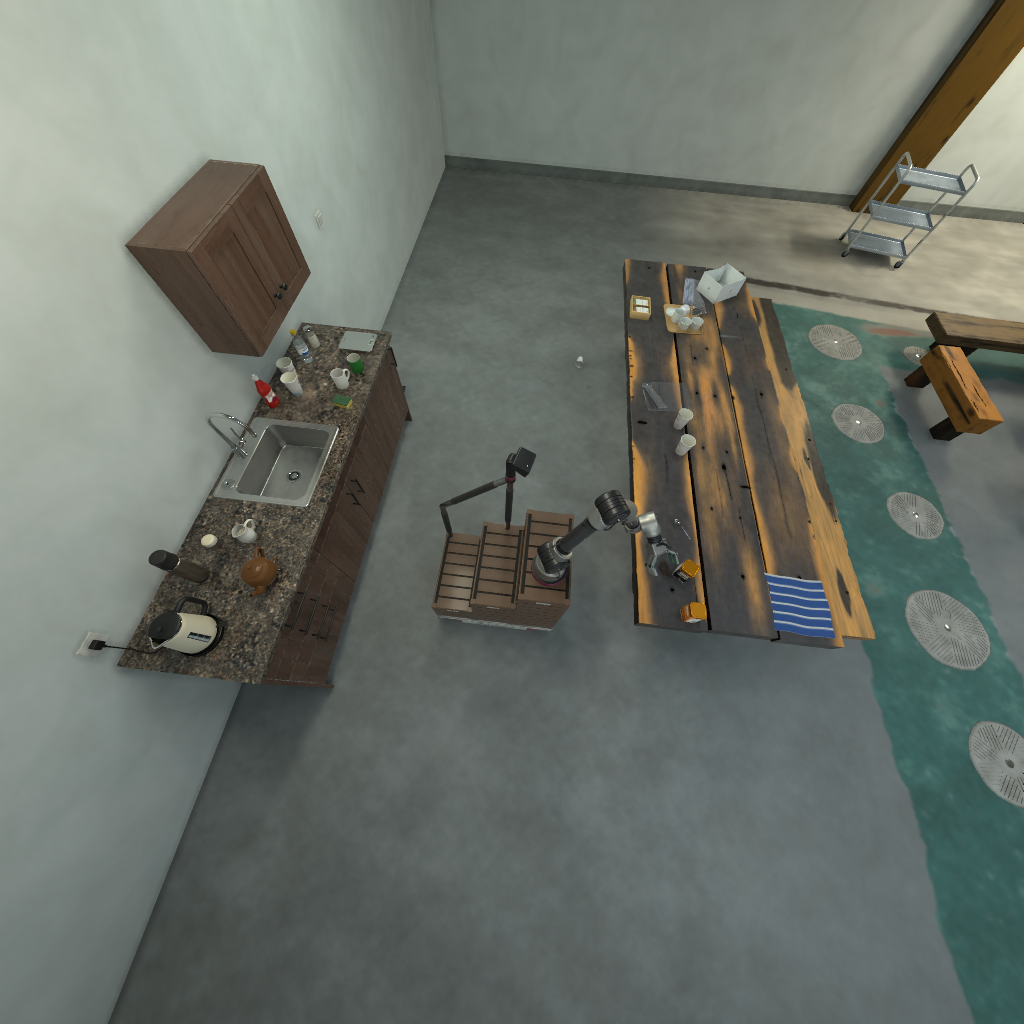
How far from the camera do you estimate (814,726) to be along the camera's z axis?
2405 mm

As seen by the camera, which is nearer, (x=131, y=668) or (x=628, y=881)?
(x=131, y=668)

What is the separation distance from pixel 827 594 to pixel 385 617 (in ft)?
8.68

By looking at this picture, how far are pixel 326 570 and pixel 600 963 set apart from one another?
2466 millimetres

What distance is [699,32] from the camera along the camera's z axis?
414.6cm

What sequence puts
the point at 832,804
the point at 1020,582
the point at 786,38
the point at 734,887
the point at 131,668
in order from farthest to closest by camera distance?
the point at 786,38
the point at 1020,582
the point at 832,804
the point at 734,887
the point at 131,668

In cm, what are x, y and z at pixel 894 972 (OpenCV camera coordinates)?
(195.0, 234.8, 192.1)

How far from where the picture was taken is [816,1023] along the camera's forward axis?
1833 mm

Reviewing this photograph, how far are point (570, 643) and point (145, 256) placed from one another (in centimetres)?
286.8

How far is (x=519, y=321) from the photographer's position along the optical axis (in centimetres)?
401.8

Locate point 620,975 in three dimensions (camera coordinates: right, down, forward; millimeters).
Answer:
(542, 2316, 1883)

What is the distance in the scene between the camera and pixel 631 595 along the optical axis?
8.994ft

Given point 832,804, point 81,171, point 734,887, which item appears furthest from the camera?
point 832,804

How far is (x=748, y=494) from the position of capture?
2.27 m

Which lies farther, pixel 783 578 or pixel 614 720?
pixel 614 720

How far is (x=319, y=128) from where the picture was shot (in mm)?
2534

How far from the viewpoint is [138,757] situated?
1755 mm

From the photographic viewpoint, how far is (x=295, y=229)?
2412 millimetres

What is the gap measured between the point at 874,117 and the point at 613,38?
3.31 meters

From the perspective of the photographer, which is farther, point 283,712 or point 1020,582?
point 1020,582

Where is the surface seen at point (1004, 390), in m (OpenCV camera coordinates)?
(4.976, -1.228, 3.807)

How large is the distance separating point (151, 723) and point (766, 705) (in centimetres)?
344.8

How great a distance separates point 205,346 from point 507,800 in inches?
114.70
